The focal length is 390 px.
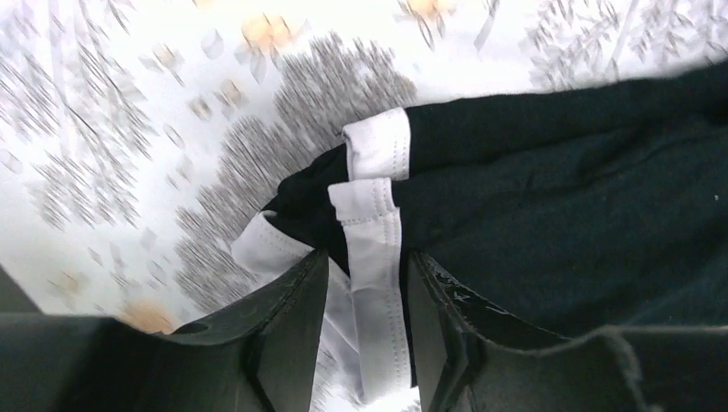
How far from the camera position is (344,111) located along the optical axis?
0.485 feet

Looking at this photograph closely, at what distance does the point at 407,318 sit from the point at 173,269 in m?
0.102

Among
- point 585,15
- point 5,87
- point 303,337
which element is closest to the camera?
point 303,337

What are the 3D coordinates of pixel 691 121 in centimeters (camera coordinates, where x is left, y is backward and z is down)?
(-11.7, -13.8, -3.0)

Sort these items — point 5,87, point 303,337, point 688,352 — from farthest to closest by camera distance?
1. point 5,87
2. point 303,337
3. point 688,352

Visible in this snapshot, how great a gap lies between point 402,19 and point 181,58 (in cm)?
8.3

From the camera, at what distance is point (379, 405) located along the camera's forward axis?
17.5cm

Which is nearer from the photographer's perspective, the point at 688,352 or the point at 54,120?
the point at 688,352

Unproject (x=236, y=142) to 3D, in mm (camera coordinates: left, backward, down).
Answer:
(50, -154, -25)

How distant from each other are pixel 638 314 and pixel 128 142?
213 millimetres

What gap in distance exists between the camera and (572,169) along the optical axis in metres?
0.145

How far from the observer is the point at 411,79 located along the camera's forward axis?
14.3 cm

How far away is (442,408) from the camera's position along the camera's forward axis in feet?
0.252

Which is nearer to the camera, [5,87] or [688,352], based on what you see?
[688,352]

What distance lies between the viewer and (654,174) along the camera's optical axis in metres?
0.142

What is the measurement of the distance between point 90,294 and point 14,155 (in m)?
0.066

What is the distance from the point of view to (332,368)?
173 mm

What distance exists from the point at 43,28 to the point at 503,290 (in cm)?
20.4

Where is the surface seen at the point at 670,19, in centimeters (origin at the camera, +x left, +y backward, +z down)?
(-10.5, -13.2, -6.3)

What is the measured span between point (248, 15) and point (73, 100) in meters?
0.079

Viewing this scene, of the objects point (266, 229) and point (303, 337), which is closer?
point (303, 337)

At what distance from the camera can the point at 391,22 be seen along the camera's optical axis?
0.140m

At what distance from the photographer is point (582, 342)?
3.3cm
